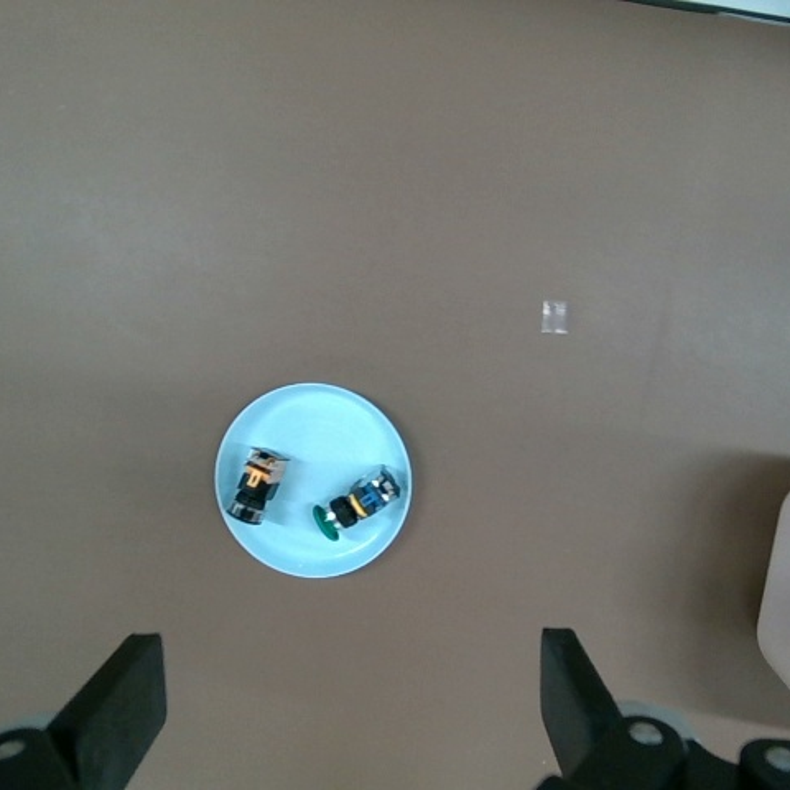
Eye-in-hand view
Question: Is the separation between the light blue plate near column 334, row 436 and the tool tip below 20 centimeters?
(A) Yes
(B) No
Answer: (B) No

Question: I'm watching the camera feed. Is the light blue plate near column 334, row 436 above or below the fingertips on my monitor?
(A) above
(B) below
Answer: (A) above

